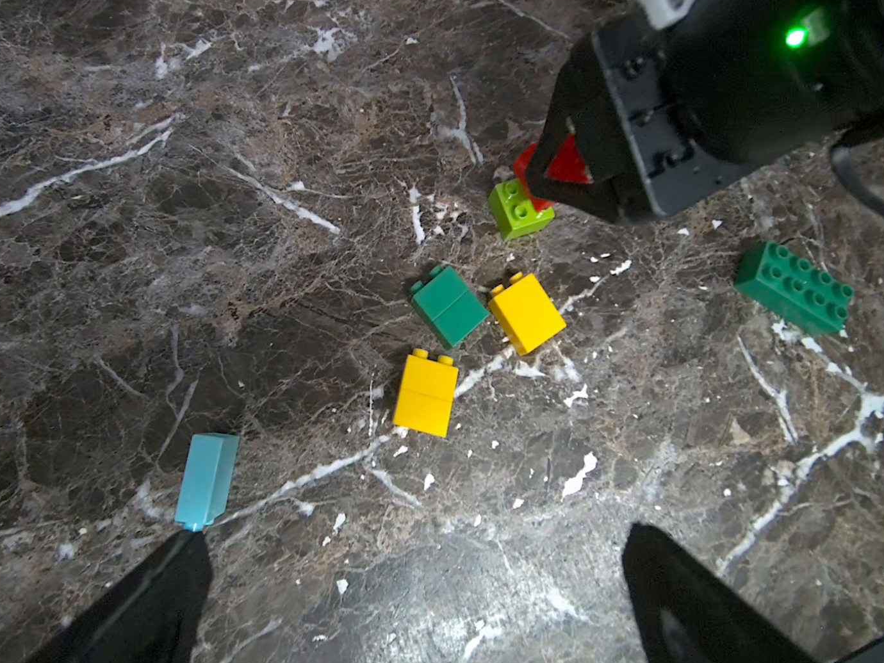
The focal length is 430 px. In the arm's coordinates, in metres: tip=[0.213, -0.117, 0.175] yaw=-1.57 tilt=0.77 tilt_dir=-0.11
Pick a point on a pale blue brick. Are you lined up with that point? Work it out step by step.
Pale blue brick: at (205, 481)
Going straight down, the gripper lands at: (380, 479)
Error right in the picture ≈ -0.088 m
Error up in the picture ≈ 0.003 m
Picture right, in the arm's axes = (cos(yaw), sin(yaw)) = (cos(-1.57), sin(-1.57)) = (0.001, -1.000)
Picture up, in the arm's axes = (-sin(yaw), cos(yaw)) = (1.000, 0.001)
Move = error right * picture right + error up * picture up = -0.088 * (0.001, -1.000) + 0.003 * (1.000, 0.001) = (0.003, 0.088) m
New position = tip + move = (0.213, -0.117) + (0.003, 0.088) = (0.216, -0.029) m
Length of the move = sqrt(0.003^2 + 0.088^2) = 0.088 m
Lined up (within 0.02 m)? 0.088 >= 0.02, so no
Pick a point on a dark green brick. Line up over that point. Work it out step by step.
Dark green brick: at (448, 307)
Going straight down, the gripper lands at: (380, 479)
Error right in the picture ≈ 0.039 m
Error up in the picture ≈ 0.095 m
Picture right, in the arm's axes = (cos(yaw), sin(yaw)) = (cos(-1.57), sin(-1.57)) = (0.001, -1.000)
Picture up, in the arm's axes = (-sin(yaw), cos(yaw)) = (1.000, 0.001)
Move = error right * picture right + error up * picture up = 0.039 * (0.001, -1.000) + 0.095 * (1.000, 0.001) = (0.095, -0.039) m
New position = tip + move = (0.213, -0.117) + (0.095, -0.039) = (0.308, -0.156) m
Length of the move = sqrt(0.095^2 + (-0.039)^2) = 0.103 m
Lined up before moving (within 0.02 m)? 0.103 >= 0.02, so no
